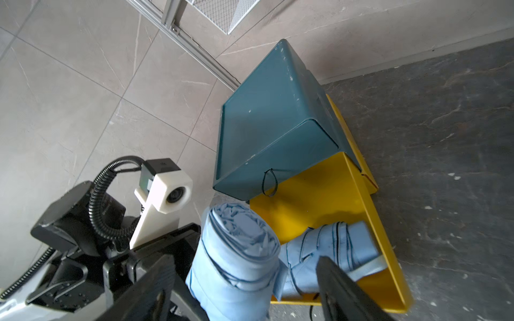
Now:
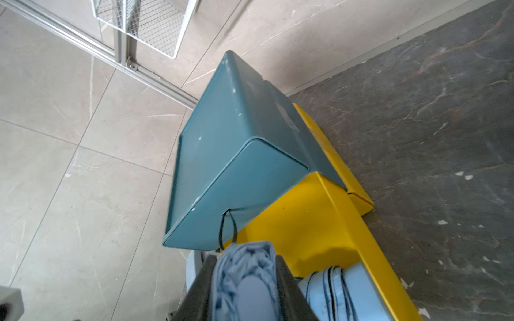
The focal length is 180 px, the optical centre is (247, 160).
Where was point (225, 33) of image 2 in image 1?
[273, 15]
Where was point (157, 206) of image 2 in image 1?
[181, 164]
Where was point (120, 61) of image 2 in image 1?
[165, 23]
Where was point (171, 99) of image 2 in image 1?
[204, 68]
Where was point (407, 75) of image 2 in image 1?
[431, 87]
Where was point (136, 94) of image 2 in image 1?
[174, 57]
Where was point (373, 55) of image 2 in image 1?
[407, 62]
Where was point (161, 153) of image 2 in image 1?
[190, 117]
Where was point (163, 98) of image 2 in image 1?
[197, 66]
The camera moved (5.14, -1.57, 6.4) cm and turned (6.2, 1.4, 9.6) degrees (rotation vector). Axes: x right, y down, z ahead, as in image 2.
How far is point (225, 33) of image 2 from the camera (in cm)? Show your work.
Same point in image 1: (273, 15)
Lens distortion: small, but non-square pixels can throw off triangulation
Depth ≈ 41.1 cm
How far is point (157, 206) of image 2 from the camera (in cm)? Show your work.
Same point in image 1: (181, 164)
Lens distortion: small
With the camera's turn undone = (181, 164) rotated by (-6.2, -1.4, -9.6) degrees = (178, 195)
Parallax in x = 178 − 157 = 21 px
Pixels from centre = 178 − 247 = -69 px
Depth = (focal length × move right − pixels from centre × move ahead) ÷ parallax = (180 × 5.14 − (-69) × 6.4) ÷ 21 = (925.2 − (-441.6)) ÷ 21 = 1366.8 ÷ 21 = 65.1 cm
